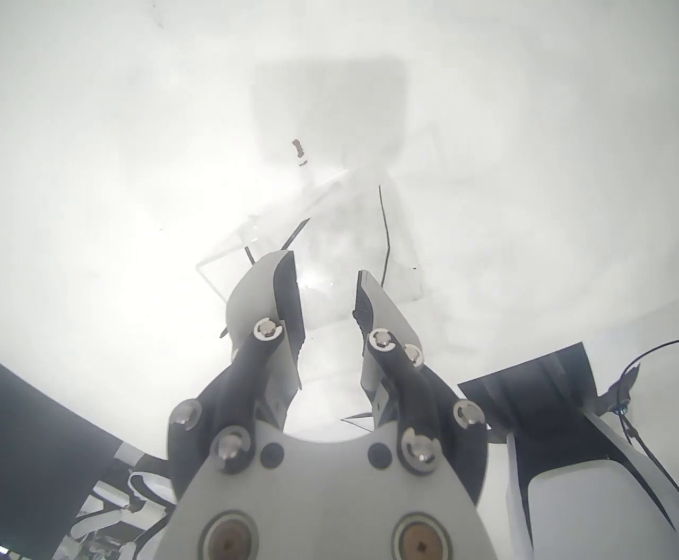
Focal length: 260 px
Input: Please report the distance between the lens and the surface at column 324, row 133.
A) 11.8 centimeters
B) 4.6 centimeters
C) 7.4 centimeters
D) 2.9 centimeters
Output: A) 11.8 centimeters
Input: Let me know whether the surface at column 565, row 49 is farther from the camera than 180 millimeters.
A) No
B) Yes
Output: A) No
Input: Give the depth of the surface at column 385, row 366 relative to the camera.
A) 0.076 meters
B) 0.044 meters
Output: A) 0.076 meters
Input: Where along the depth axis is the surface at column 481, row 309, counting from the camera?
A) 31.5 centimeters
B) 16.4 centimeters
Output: B) 16.4 centimeters
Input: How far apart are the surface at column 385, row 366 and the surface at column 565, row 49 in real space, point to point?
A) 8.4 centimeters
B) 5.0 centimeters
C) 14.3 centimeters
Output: C) 14.3 centimeters
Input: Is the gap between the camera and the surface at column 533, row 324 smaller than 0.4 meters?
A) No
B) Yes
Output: B) Yes
